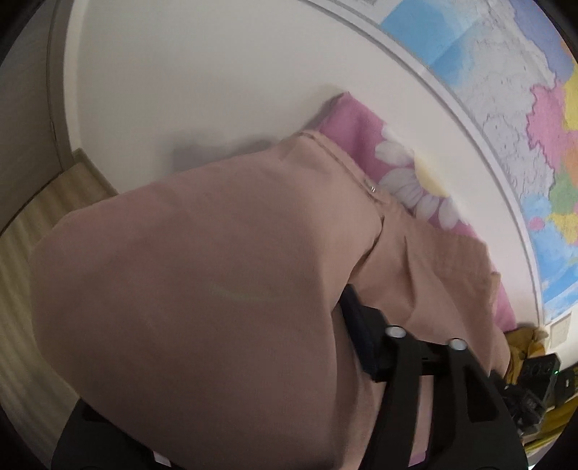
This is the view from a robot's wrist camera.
Figure out whether the spot at pixel (449,102) or the spot at pixel (245,55) is nearer the camera.
the spot at pixel (449,102)
For this image, determine the depth of the spot at pixel (201,151).
approx. 14.0 in
Which sits further from the lens, the spot at pixel (467,233) or the spot at pixel (337,48)?
the spot at pixel (467,233)
Camera distance of the spot at pixel (143,137)?
approx. 15.2 in
For this image, determine the depth of the spot at pixel (463,171).
approx. 8.3 in
